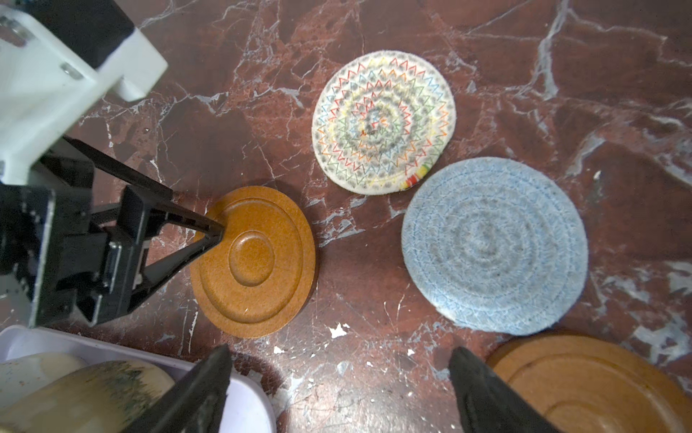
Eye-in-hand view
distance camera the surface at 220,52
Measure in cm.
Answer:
23.6 centimetres.
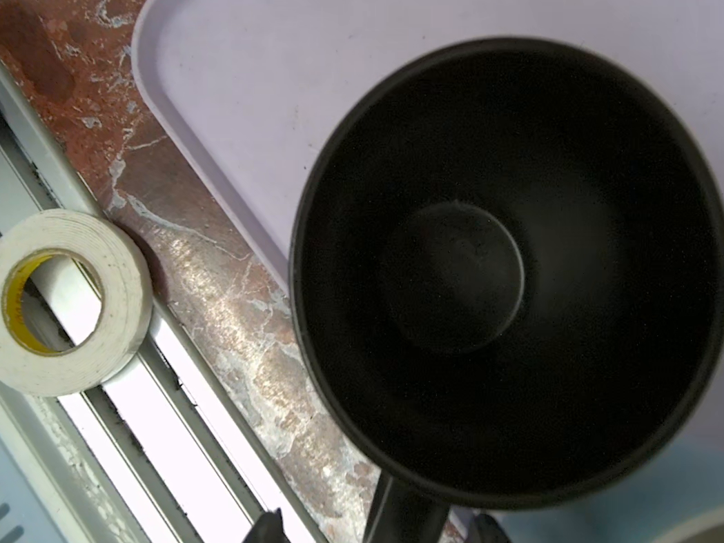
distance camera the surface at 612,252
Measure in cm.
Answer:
12.8 centimetres.
